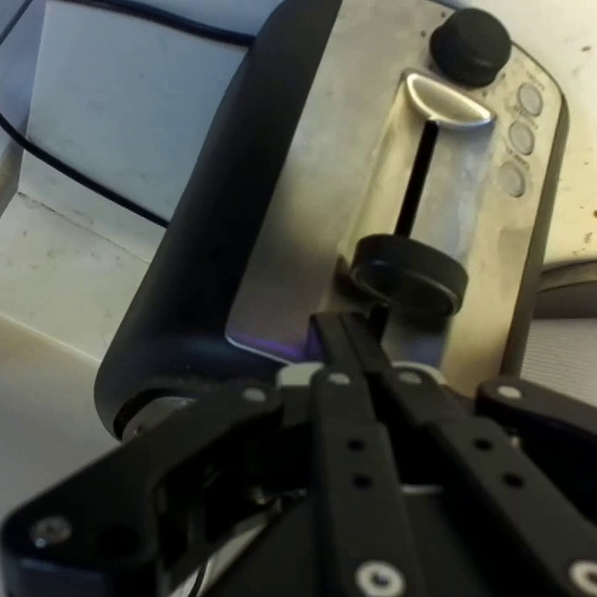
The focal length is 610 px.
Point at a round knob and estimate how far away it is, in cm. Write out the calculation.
Position in the image: (405, 272)
Endpoints: (355, 255), (463, 298)
Size in pixels = √((463 − 355)² + (298 − 255)²) = 116 px
Actual size ≈ 3.3 cm
Depth = focal length × actual size ÷ size in pixels = 610 × 3.3 ÷ 116 = 17.4 cm
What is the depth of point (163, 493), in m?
0.096
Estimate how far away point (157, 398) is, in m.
0.204
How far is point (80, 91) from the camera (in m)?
0.390
